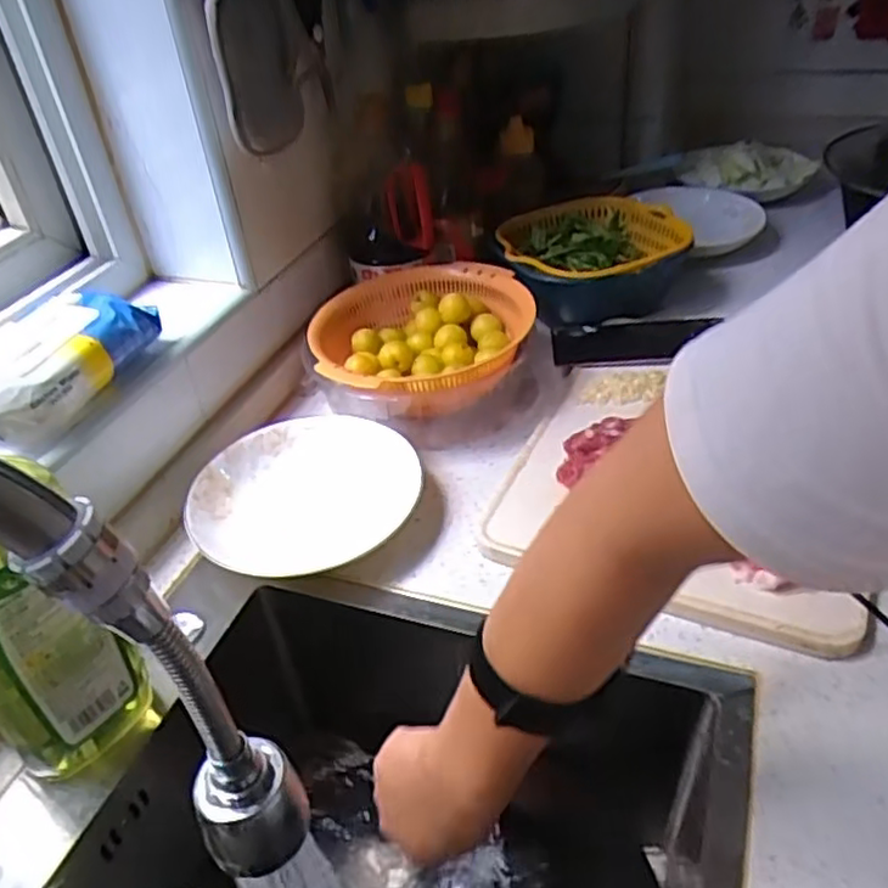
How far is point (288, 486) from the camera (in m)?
0.68
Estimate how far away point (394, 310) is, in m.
0.76
